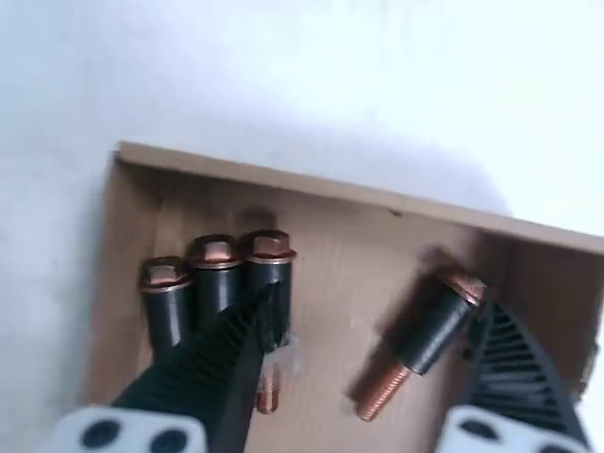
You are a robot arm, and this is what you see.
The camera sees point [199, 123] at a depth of 6.1 in.
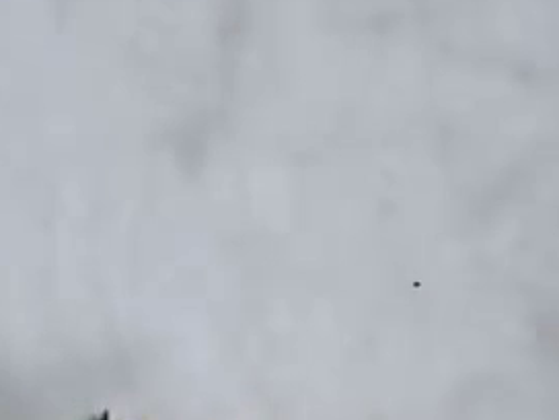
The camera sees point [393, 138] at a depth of 6.0 in.
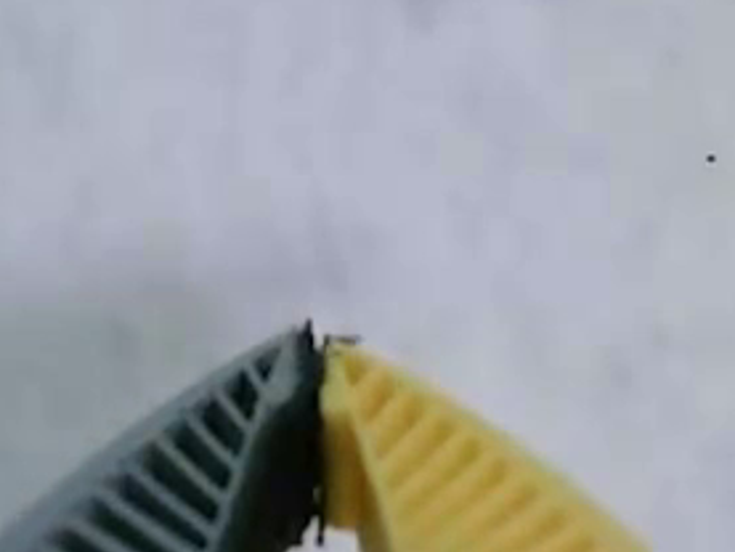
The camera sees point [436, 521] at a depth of 4.2 in.
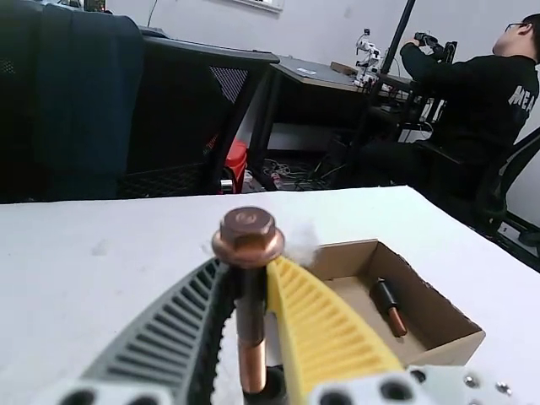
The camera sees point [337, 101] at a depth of 98.6 in.
